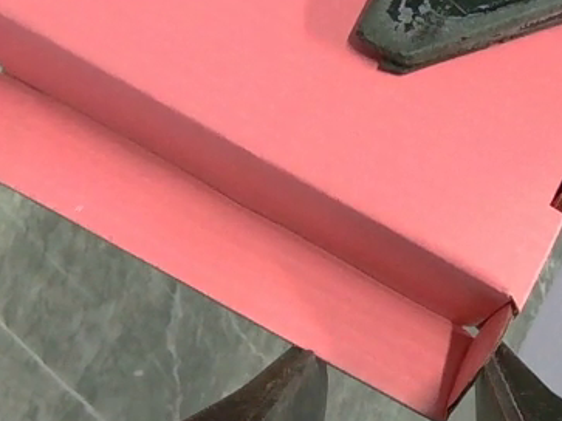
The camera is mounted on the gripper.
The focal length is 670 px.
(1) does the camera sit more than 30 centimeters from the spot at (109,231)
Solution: no
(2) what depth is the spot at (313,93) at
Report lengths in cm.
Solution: 13.5 centimeters
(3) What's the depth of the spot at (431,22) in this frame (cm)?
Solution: 13.3 centimeters
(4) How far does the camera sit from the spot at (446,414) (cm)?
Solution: 13.5 centimeters
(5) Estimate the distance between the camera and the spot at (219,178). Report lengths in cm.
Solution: 14.8 centimeters
